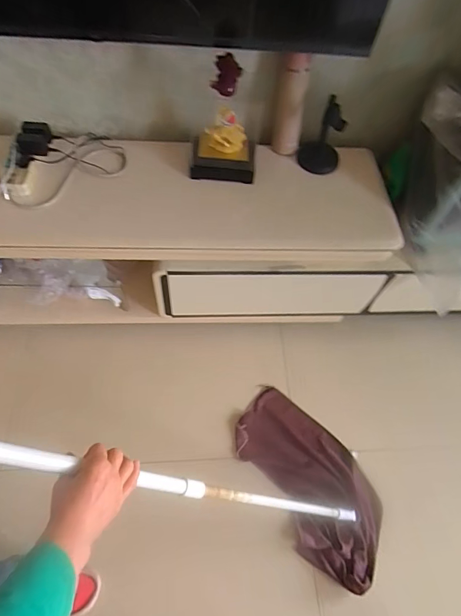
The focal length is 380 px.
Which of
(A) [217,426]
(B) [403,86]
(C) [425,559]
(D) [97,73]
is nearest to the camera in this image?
(D) [97,73]

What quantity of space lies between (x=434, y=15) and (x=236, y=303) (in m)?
0.753

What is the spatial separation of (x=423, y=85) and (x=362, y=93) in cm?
16.8

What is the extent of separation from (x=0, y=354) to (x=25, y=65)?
0.858 meters

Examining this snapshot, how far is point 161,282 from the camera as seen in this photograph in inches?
37.46

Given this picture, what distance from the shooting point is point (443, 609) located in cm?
115.6

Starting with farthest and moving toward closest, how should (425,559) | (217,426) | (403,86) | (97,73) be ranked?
(425,559), (217,426), (403,86), (97,73)

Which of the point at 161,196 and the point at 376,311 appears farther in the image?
the point at 376,311

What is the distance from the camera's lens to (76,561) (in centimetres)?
37.7

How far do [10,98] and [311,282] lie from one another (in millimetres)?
860

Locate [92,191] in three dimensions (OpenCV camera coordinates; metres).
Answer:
(-0.320, -0.268, 0.883)

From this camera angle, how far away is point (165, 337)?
4.227ft

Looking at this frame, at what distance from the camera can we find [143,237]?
850mm

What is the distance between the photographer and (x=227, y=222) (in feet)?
2.879

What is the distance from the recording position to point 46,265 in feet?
3.000

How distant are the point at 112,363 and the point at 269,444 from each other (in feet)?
1.895

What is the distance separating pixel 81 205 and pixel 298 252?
504 mm

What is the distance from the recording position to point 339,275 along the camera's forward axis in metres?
0.974

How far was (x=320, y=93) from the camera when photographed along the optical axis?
0.856 m

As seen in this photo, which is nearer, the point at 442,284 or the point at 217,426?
the point at 442,284

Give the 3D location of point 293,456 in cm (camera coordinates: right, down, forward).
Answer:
(16.9, 39.8, 102.4)

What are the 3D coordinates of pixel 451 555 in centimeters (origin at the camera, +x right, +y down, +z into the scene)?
(71.7, 80.1, 123.8)

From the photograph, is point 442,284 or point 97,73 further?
point 442,284
